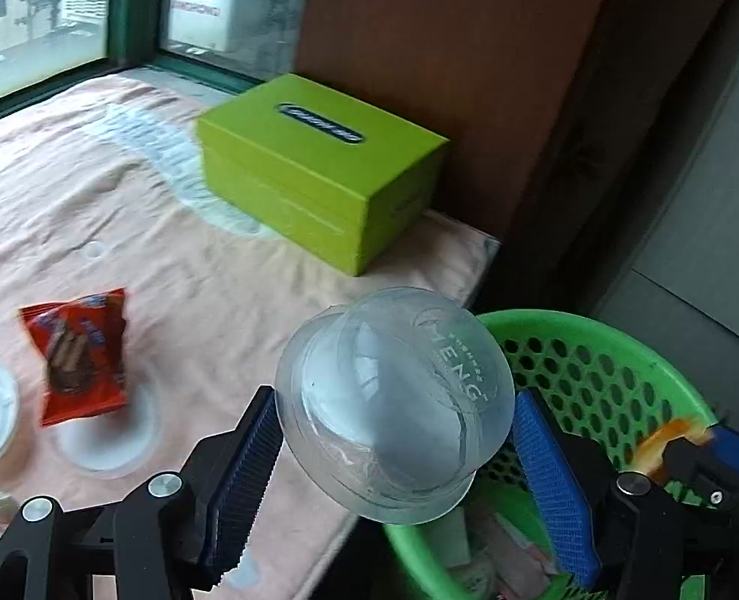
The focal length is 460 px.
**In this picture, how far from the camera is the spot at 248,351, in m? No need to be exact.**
0.33 m

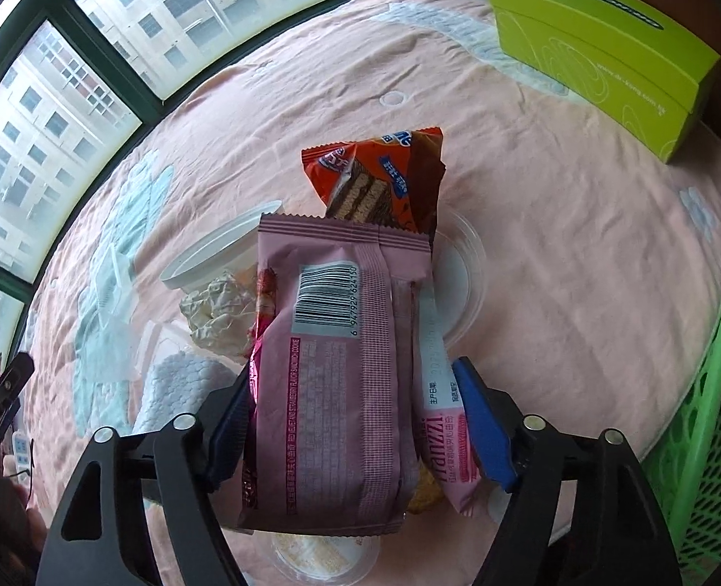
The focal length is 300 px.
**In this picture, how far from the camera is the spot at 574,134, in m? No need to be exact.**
0.16 m

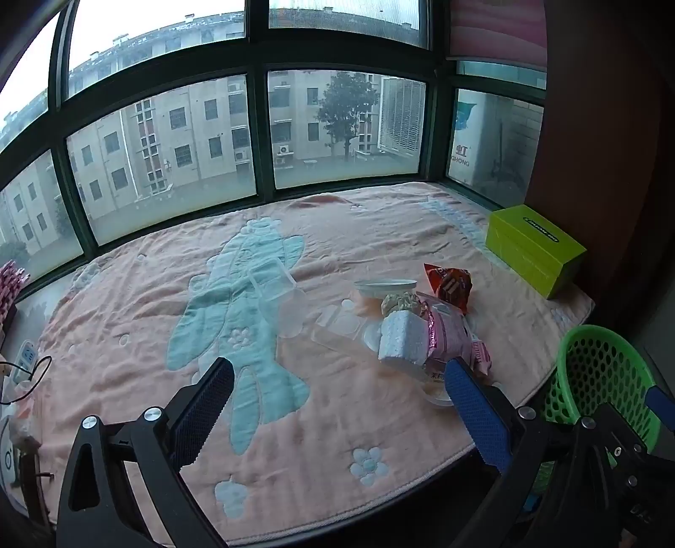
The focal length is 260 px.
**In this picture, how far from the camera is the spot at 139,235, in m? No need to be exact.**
0.59 m

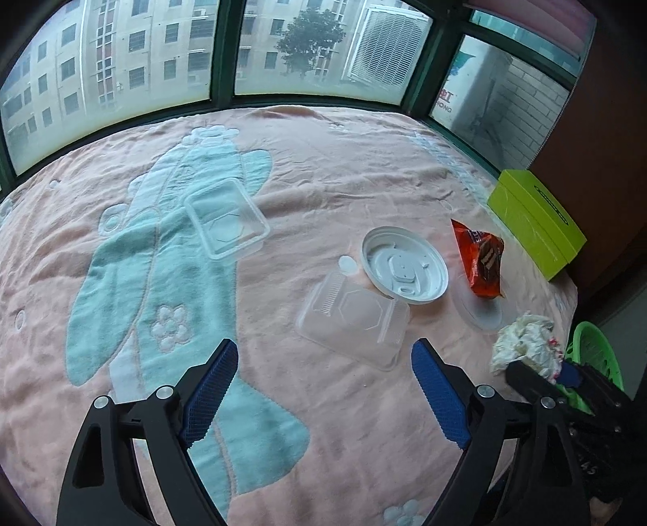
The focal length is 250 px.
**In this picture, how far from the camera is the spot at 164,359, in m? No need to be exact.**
0.15 m

